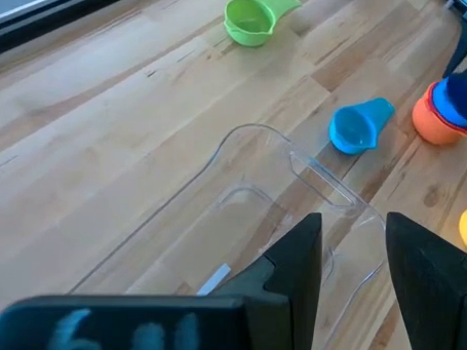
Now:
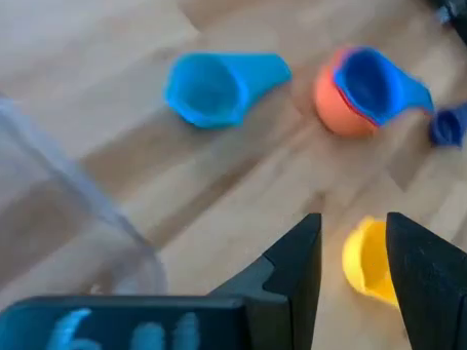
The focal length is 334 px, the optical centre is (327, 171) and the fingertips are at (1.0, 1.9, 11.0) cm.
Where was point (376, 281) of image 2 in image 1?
out of view
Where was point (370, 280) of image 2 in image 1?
out of view
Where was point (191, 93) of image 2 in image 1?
[344, 133]
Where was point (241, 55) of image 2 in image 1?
[363, 103]
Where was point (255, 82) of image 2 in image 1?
[377, 119]
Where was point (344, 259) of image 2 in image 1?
[461, 229]
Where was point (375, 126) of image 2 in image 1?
[465, 133]
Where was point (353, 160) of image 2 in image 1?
[450, 161]
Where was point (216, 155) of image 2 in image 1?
[360, 170]
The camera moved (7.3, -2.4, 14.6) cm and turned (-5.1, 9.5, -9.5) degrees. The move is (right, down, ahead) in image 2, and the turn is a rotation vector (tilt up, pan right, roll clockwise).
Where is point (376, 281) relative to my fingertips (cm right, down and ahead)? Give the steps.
In image 1: out of view, so can't triangulate
Depth ~ 31.2 cm
Right of the camera = (x - centre x) * depth / focal length = (376 - 327) * 31.2 / 334 = 4.6 cm
Down from the camera = (y - centre y) * depth / focal length = (281 - 171) * 31.2 / 334 = 10.3 cm
Offset = (right, down, depth) - fingertips = (4.6, 10.3, 31.2) - (1.0, 1.9, 11.0) = (3.6, 8.4, 20.2) cm
Between the fingers? no
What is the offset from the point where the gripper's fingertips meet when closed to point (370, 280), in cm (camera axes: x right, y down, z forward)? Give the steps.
In image 1: out of view, so can't triangulate
Depth ~ 30.8 cm
Right of the camera = (x - centre x) * depth / focal length = (370 - 327) * 30.8 / 334 = 4.0 cm
Down from the camera = (y - centre y) * depth / focal length = (280 - 171) * 30.8 / 334 = 10.1 cm
Offset = (right, down, depth) - fingertips = (4.0, 10.1, 30.8) - (1.0, 1.9, 11.0) = (3.0, 8.2, 19.8) cm
Between the fingers? no
